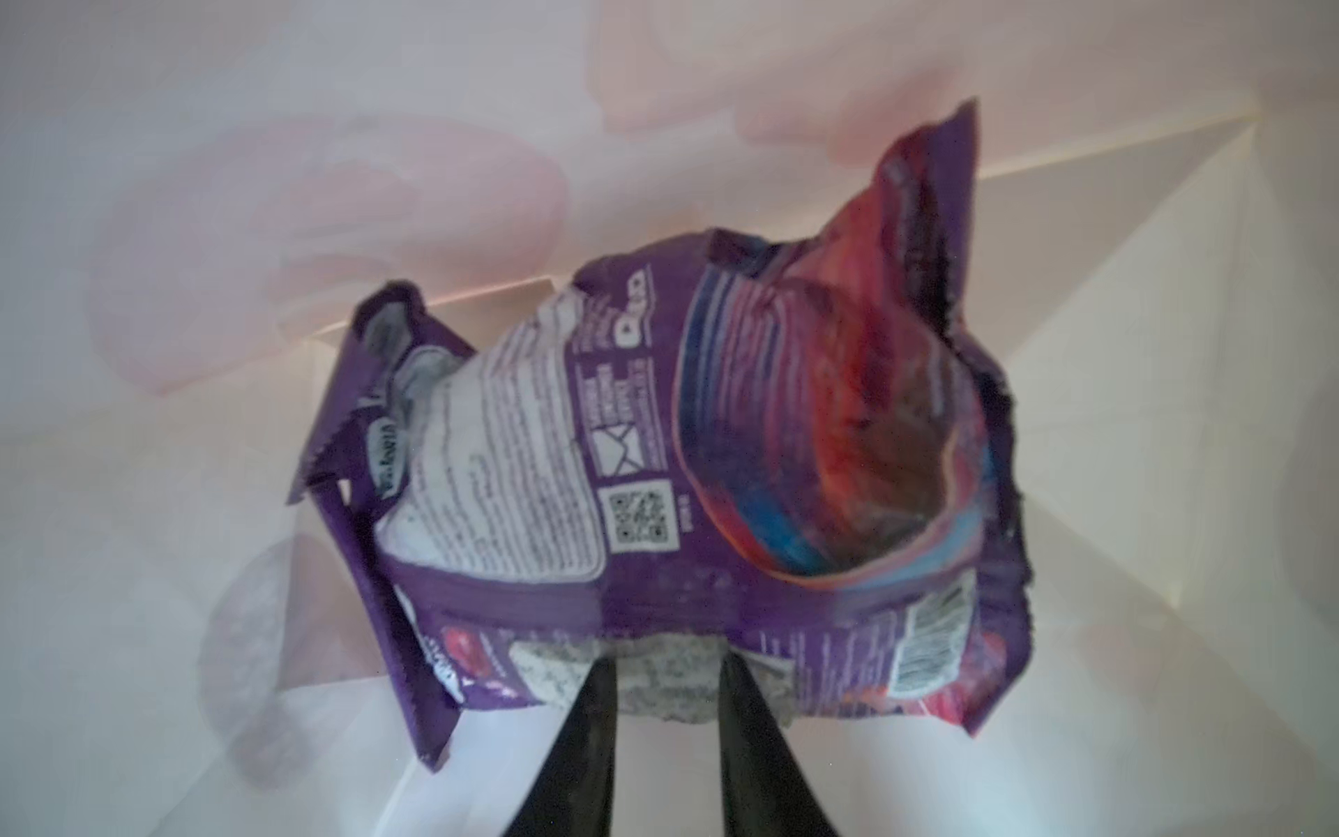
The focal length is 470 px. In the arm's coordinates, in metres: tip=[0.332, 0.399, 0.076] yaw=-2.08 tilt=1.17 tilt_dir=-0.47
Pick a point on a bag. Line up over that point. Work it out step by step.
Bag: at (642, 433)
Spot straight below the gripper: (662, 679)
Gap right in the image ≈ 0.000 m
Gap up in the image ≈ 0.030 m
Image right, in the arm's axes = (cos(yaw), sin(yaw)) = (cos(-2.08), sin(-2.08)) = (-0.487, -0.873)
Image up, in the arm's axes = (-sin(yaw), cos(yaw)) = (0.873, -0.487)
Move = gap right × image right + gap up × image up = 0.000 × (-0.487, -0.873) + 0.030 × (0.873, -0.487) = (0.026, -0.015) m
Target = tip + move = (0.332, 0.399) + (0.026, -0.015) = (0.358, 0.384) m
Length of the move = √(0.026² + (-0.015)²) = 0.030 m
Lined up before moving (within 0.02 m)? 0.030 ≥ 0.02, so no
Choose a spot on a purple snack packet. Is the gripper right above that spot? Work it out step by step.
Purple snack packet: at (724, 448)
Spot straight below the gripper: (662, 679)
Gap right in the image ≈ 0.014 m
Gap up in the image ≈ 0.026 m
Image right, in the arm's axes = (cos(yaw), sin(yaw)) = (cos(-2.08), sin(-2.08)) = (-0.487, -0.873)
Image up, in the arm's axes = (-sin(yaw), cos(yaw)) = (0.873, -0.487)
Move = gap right × image right + gap up × image up = 0.014 × (-0.487, -0.873) + 0.026 × (0.873, -0.487) = (0.016, -0.025) m
Target = tip + move = (0.332, 0.399) + (0.016, -0.025) = (0.348, 0.374) m
Length of the move = √(0.016² + (-0.025)²) = 0.030 m
Lined up (within 0.02 m)? 0.030 ≥ 0.02, so no
